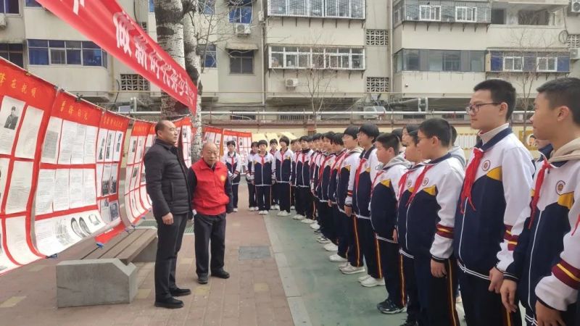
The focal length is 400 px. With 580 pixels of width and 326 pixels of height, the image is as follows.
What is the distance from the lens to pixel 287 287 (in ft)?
15.4

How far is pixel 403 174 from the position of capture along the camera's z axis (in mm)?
3807

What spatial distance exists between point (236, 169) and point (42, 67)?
16.4 meters

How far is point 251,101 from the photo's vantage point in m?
24.1

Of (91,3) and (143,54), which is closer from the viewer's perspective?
(91,3)

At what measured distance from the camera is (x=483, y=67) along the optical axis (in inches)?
1021

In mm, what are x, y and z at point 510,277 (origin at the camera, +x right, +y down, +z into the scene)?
(1143, 591, 2072)

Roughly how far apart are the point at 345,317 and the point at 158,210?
214 cm

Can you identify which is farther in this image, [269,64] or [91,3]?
[269,64]

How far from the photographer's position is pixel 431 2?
82.7 ft

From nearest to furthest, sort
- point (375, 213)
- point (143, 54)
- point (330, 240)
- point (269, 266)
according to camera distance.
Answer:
point (143, 54)
point (375, 213)
point (269, 266)
point (330, 240)

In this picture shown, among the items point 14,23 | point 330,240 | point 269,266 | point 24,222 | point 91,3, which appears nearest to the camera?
point 91,3

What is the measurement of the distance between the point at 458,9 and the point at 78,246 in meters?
26.2

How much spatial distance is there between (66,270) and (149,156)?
1469 mm

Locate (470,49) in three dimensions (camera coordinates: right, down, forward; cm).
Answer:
(1160, -731, 2577)

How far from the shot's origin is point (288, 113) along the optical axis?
2130 cm

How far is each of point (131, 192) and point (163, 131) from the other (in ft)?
4.92

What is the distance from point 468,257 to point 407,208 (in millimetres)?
878

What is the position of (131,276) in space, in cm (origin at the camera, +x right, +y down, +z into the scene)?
(-170, 122, 430)

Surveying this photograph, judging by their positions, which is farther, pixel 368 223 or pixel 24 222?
pixel 368 223

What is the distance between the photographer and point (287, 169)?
9977 mm

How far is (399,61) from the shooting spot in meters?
25.5

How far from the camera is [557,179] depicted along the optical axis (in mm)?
1855
